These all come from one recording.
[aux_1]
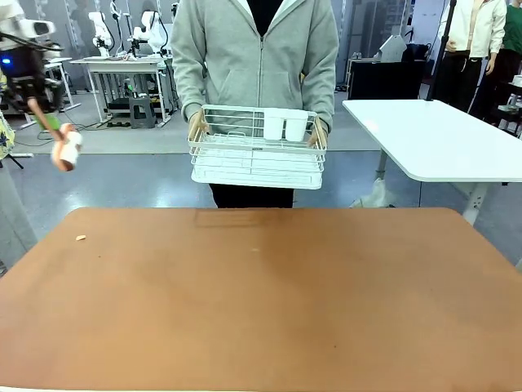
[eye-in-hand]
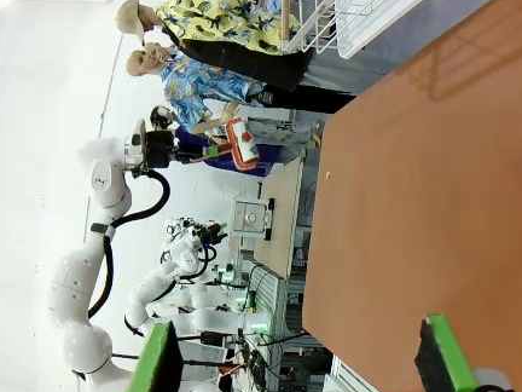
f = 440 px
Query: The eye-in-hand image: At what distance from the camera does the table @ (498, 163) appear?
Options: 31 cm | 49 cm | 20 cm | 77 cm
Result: 49 cm
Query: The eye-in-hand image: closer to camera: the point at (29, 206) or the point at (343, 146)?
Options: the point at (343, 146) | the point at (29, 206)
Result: the point at (343, 146)
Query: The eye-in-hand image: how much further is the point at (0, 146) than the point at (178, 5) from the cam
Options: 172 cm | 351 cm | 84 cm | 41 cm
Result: 172 cm
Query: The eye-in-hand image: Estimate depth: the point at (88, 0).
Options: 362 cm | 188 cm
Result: 362 cm
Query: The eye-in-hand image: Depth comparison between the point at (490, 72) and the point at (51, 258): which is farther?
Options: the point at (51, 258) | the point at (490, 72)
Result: the point at (51, 258)
